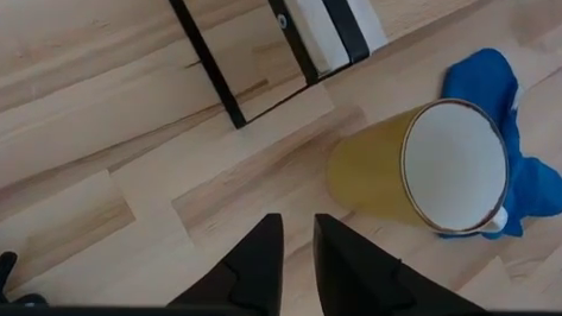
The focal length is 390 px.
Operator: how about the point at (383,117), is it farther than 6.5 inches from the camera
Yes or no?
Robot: yes
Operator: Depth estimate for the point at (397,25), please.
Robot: The camera is 8.7 inches from the point at (397,25).
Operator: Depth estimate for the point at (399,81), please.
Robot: The depth is 16.0 inches.
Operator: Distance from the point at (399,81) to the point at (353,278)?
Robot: The distance is about 14.4 inches.
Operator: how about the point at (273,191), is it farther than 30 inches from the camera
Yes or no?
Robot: no
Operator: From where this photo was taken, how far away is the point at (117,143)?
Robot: It's about 11.7 inches away.
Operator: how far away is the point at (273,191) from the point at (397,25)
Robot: Roughly 7.0 inches in a straight line.
